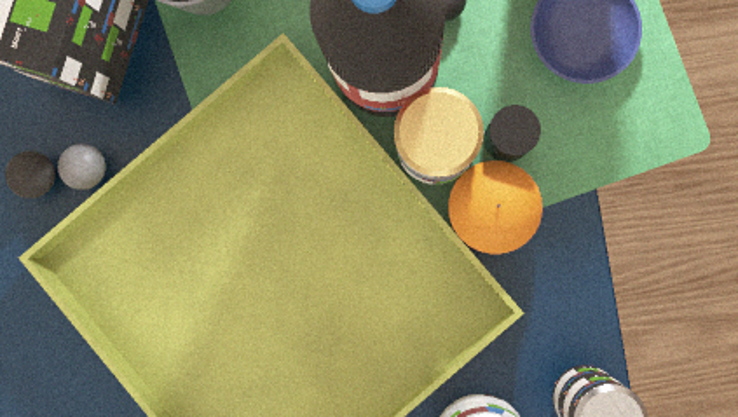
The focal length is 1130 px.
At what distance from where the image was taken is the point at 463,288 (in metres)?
0.944

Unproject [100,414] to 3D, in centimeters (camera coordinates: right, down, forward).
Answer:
(-22.4, 17.2, 95.7)

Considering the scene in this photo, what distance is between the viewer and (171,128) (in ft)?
3.026

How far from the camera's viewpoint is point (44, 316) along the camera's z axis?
961 mm

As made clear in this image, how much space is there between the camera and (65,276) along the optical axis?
958mm

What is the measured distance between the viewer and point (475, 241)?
895mm

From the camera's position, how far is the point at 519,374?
3.095 feet

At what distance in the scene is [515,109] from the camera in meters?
0.872

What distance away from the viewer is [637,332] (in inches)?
67.83

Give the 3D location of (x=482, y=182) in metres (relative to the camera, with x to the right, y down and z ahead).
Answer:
(0.089, -0.021, 0.885)

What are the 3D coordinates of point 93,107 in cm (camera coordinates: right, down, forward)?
(-23.5, -8.6, 96.4)

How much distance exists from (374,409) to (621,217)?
2.905 ft

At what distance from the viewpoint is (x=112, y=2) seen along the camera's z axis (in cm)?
87.2

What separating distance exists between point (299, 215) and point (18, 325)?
25.5cm
